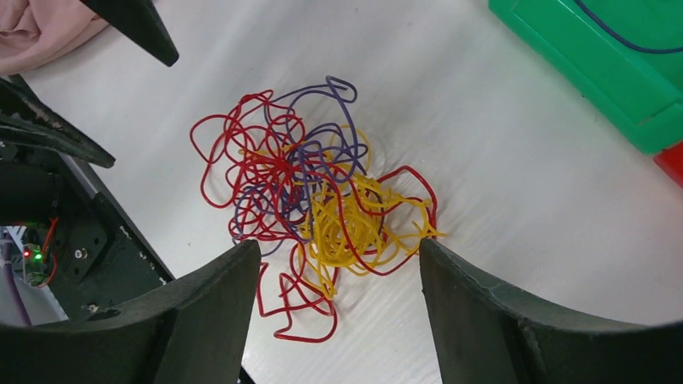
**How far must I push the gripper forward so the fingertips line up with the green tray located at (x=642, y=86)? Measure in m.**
About 0.069 meters, forward only.

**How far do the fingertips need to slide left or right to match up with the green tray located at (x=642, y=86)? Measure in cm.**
Maybe 14.3 centimeters right.

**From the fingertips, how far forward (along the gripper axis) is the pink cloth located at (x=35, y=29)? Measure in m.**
0.294 meters.

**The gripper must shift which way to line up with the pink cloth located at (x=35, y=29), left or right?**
Pretty sure it's left.

